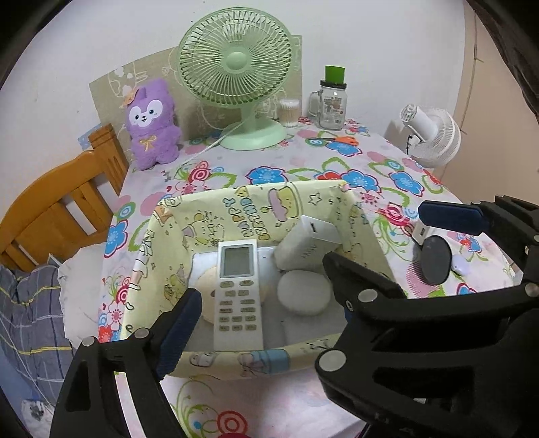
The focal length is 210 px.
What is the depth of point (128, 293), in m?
0.122
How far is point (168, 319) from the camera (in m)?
0.081
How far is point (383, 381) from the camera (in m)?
0.042
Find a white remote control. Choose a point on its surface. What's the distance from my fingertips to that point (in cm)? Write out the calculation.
Where the fingertips would meet: at (271, 289), depth: about 13.1 cm
White remote control: at (238, 315), depth: about 17.2 cm
Forward = object depth - fingertip depth = 17.2 - 13.1 = 4.1 cm
Right of the fingertips: about -2.9 cm
Down from the fingertips: about 3.6 cm
Straight-line distance = sqrt(forward^2 + right^2 + down^2) = sqrt(4.1^2 + (-2.9)^2 + 3.6^2) = 6.2 cm
